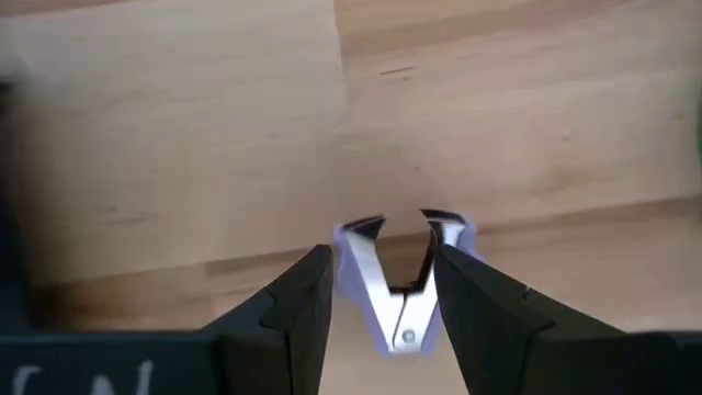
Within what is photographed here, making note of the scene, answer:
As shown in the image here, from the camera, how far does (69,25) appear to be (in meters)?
0.117

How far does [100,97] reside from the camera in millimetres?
121

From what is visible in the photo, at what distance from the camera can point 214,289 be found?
13.3 centimetres

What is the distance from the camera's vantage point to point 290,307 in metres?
0.066

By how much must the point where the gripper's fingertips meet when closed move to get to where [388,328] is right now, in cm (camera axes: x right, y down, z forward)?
(0.2, 2.5, 1.2)

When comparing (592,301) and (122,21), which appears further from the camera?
(592,301)

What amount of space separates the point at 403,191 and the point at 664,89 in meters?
0.104

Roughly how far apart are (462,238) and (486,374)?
6.0cm

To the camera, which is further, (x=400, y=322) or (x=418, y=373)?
(x=418, y=373)

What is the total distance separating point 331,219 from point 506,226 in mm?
66

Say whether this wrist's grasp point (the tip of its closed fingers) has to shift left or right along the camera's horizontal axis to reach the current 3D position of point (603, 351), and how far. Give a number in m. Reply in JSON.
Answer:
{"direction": "right", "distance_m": 0.021}

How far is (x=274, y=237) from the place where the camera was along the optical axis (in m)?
0.131

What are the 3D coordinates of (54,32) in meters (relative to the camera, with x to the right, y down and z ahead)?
(-0.099, -0.056, 0.117)

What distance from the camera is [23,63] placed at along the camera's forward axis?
4.63 inches

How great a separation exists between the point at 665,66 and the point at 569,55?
3.7 centimetres

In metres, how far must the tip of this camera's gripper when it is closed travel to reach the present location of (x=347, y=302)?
0.036

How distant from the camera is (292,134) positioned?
0.413ft

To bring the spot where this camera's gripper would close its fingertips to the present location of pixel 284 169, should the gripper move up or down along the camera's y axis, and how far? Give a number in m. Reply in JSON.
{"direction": "up", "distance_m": 0.030}

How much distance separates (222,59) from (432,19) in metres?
0.074

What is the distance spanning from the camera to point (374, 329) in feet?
0.407

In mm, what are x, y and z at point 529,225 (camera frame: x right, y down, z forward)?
(67, 9, 135)

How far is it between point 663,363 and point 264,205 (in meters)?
0.114

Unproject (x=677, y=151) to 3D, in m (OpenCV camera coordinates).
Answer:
(0.123, -0.019, 0.134)

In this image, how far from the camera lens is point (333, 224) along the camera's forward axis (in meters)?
0.132
